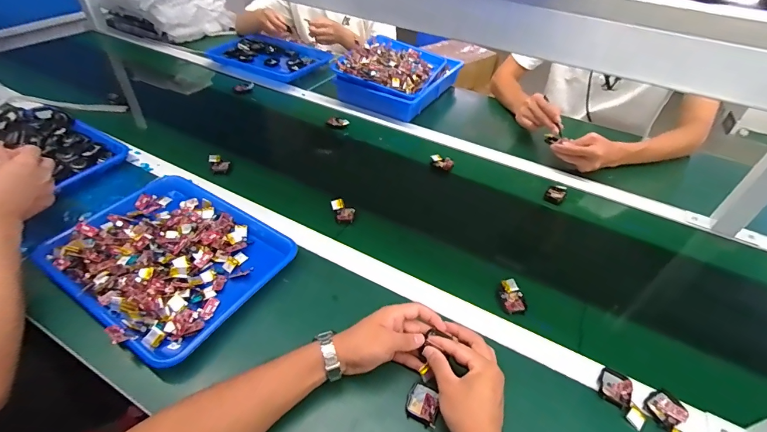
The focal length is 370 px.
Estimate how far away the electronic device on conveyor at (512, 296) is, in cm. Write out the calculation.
Edge pixels: (504, 279), (516, 314)
Real size ≈ 5.8 cm
Size in the image = √((516 − 504)² + (314 − 279)²) = 37 px
Distance from the camera = focal length × real size / size in the image = 370 × 5.8 / 37 = 58.0 cm
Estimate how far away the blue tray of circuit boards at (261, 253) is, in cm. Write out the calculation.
Edge pixels: (98, 322), (222, 199)
Real size ≈ 26.9 cm
Size in the image = √((222 − 98)² + (322 − 199)²) = 175 px
Distance from the camera = focal length × real size / size in the image = 370 × 26.9 / 175 = 56.9 cm
